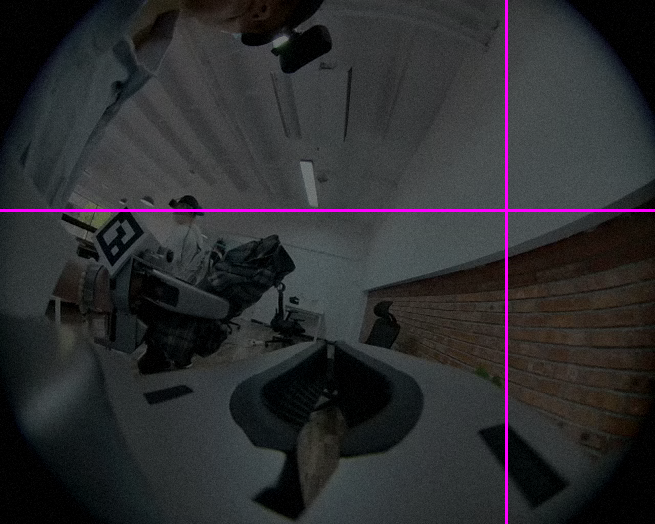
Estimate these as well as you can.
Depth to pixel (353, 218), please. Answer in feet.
13.4 ft
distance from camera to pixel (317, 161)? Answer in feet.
8.5 ft
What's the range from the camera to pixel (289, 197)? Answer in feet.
13.5 ft
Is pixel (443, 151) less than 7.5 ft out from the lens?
yes
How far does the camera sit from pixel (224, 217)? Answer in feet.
13.9 ft
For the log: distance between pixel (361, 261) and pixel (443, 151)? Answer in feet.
9.9 ft
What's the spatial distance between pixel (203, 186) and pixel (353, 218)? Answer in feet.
17.7 ft
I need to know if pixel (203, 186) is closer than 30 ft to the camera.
yes
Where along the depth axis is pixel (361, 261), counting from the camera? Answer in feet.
12.7 ft
